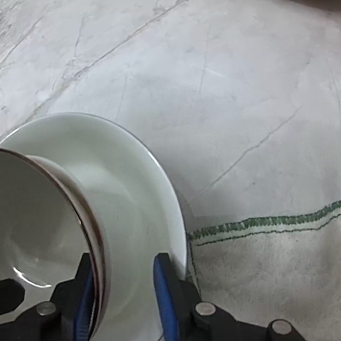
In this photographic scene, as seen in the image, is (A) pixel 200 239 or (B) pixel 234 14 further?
(B) pixel 234 14

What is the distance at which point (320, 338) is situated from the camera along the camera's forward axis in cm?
12.5

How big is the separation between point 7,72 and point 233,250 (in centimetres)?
28.0

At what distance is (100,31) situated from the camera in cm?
21.7

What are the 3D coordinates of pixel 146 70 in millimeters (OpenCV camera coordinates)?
(-17, -81, 197)

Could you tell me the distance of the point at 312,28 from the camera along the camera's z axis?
0.607 feet

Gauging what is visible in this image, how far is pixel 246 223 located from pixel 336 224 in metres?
0.066

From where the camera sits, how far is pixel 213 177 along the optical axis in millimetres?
170

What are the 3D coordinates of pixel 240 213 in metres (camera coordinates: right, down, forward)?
(0.046, 0.027, 0.161)

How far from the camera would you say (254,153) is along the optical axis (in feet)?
0.555

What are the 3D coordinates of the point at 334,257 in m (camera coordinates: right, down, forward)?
(0.111, 0.053, 0.138)

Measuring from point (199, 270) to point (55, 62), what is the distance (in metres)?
0.222

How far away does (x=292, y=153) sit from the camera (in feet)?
0.541

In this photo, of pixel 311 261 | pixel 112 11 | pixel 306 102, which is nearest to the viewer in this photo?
pixel 311 261

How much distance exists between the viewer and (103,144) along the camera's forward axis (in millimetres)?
135

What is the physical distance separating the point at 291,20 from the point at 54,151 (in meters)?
0.231

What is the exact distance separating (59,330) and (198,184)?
126 mm

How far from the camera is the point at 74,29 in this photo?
0.224m

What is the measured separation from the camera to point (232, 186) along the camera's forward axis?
166mm

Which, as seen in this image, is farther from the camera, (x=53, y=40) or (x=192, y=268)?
(x=53, y=40)

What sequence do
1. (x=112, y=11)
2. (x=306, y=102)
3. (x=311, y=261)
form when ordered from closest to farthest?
1. (x=311, y=261)
2. (x=306, y=102)
3. (x=112, y=11)
